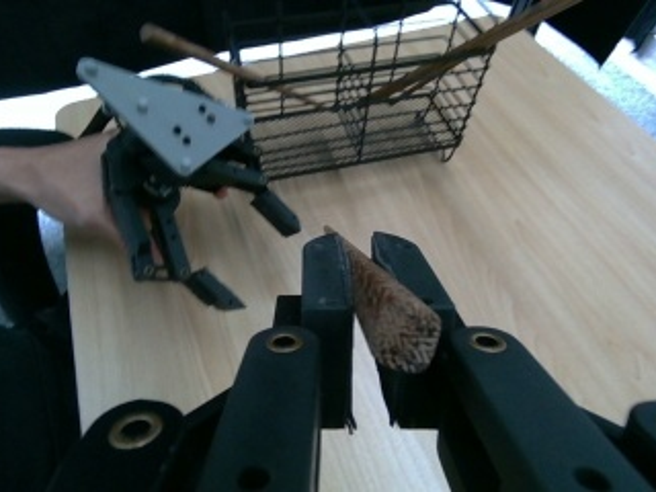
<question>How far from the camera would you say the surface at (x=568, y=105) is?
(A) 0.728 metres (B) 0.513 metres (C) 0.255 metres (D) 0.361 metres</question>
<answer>B</answer>
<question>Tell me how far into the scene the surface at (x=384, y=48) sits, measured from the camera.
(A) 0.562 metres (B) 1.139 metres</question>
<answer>A</answer>
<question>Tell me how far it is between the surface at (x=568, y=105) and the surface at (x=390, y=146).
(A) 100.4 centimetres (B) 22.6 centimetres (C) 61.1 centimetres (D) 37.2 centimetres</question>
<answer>B</answer>
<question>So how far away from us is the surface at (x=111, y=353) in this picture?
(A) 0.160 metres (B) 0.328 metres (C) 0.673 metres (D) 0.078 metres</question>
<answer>B</answer>
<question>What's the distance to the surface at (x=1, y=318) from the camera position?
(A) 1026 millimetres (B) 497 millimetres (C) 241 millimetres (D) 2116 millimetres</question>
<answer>A</answer>
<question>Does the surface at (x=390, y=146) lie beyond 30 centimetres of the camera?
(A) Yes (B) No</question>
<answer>A</answer>
